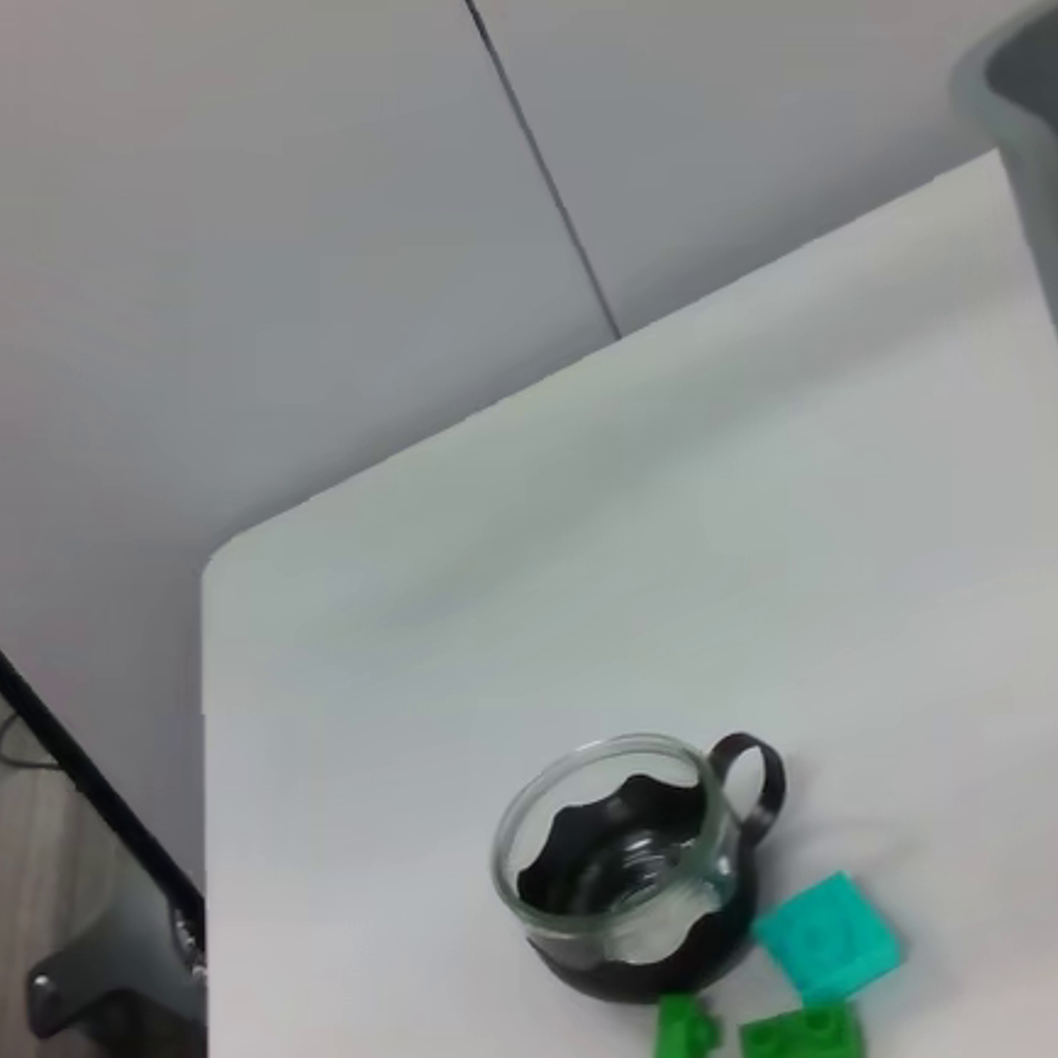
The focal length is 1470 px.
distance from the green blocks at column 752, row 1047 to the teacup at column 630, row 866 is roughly 7.8 cm
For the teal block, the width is 3.2 cm.
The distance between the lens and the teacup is 46.6 cm.
